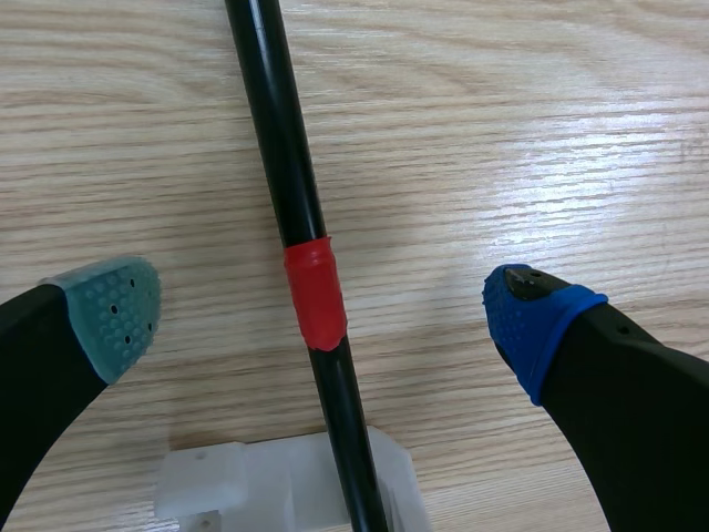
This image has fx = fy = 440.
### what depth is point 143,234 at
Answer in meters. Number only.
0.131

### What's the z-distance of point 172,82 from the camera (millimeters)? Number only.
118

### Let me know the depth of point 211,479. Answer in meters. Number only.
0.146

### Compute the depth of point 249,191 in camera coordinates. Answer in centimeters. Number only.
13.3

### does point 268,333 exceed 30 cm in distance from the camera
No

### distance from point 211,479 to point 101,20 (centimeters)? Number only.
14.2

